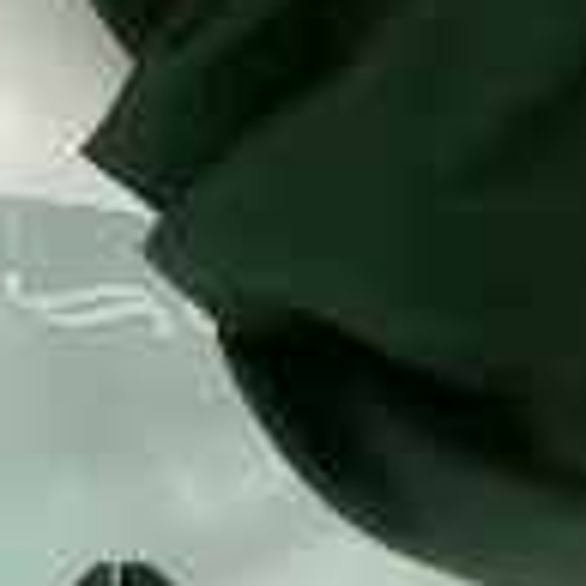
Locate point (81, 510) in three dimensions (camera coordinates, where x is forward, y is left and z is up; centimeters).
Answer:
(29.7, 4.6, -4.7)

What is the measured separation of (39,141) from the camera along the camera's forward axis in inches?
10.43

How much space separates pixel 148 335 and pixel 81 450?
0.098 feet

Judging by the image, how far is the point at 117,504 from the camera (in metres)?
0.298

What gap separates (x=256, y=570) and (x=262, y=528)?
0.036 feet

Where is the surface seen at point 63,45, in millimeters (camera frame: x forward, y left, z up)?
(259, 43, 47)

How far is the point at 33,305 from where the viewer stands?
0.910 ft

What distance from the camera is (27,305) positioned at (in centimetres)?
27.7

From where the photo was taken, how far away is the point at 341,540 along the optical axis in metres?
0.311

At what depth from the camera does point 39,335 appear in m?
0.280

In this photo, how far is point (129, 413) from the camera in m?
0.291

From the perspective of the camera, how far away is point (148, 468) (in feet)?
0.973

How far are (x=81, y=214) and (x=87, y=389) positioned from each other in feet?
0.127

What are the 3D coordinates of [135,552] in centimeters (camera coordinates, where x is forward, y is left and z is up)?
(30.4, 3.5, -5.8)

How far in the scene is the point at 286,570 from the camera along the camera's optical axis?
31.3cm
